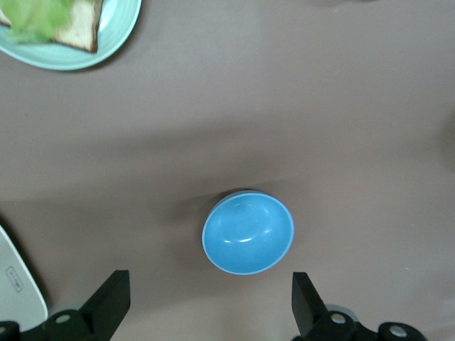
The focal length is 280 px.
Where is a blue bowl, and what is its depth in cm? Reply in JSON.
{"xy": [249, 227], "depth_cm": 44.2}
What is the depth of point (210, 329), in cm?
51.0
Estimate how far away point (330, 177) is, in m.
0.447
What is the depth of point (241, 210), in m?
0.431
